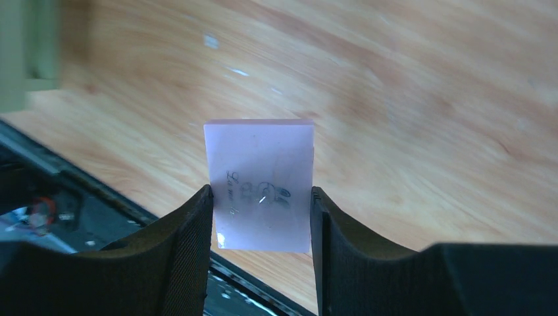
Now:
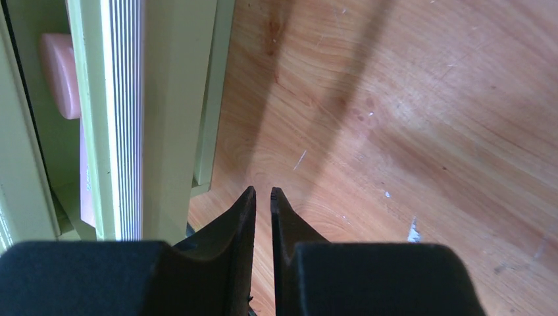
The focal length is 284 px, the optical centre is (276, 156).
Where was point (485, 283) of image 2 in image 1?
[249, 51]
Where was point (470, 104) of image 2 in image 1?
out of view
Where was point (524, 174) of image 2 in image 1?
out of view
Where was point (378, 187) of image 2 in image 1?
[184, 15]
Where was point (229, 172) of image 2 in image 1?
[75, 58]
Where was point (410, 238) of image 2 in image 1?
[209, 44]
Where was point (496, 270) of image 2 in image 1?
[251, 40]
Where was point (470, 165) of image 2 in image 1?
out of view
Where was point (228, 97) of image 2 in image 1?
out of view
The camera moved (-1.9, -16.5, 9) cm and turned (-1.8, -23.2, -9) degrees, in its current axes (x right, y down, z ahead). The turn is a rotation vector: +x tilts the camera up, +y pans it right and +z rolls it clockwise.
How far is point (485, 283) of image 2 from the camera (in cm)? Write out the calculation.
In image 1: (249, 51)
Lens distortion: small
With the camera's turn undone = (249, 51) rotated by (1.8, 23.2, 9) degrees = (386, 41)
Disparity in y = 41 - 283 = -242 px
Pixels from centre = 41 - 156 = -115 px
Depth = (focal length * move down - pixels from centre * move ahead) / disparity = (284 * (-16.5) - (-115) * 9) / (-242) = (-4686 - (-1035)) / (-242) = -3651 / (-242) = 15.1 cm
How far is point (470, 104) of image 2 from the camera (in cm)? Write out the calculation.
In image 1: out of view, so can't triangulate
Depth: about 13.5 cm
